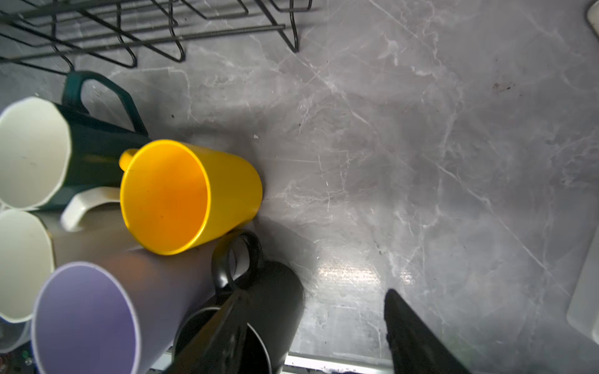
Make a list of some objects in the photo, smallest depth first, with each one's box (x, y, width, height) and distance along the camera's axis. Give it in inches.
1. white plastic object: [61, 187, 59, 45], 6.7 in
2. black mug: [173, 230, 131, 144], 6.9 in
3. light purple cup: [32, 242, 184, 132], 7.2 in
4. yellow mug: [119, 140, 143, 115], 8.3 in

